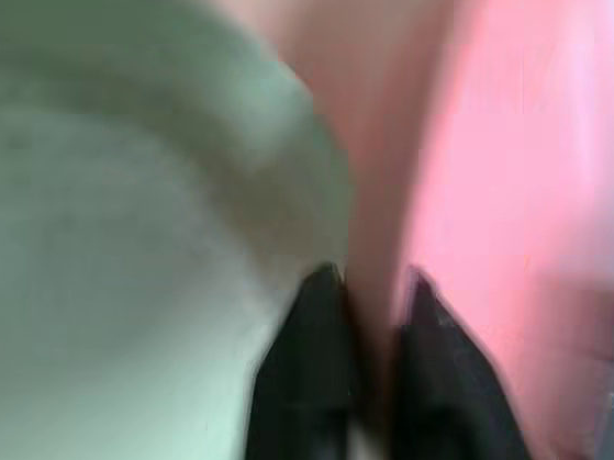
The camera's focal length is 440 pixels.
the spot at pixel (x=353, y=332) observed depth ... 2.9 inches.
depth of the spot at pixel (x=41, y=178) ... 4.0 inches.
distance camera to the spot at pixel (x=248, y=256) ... 5.1 inches.
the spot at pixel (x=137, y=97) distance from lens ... 4.2 inches.
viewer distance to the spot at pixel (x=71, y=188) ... 4.2 inches.
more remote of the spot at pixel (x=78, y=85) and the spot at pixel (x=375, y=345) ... The spot at pixel (x=78, y=85).
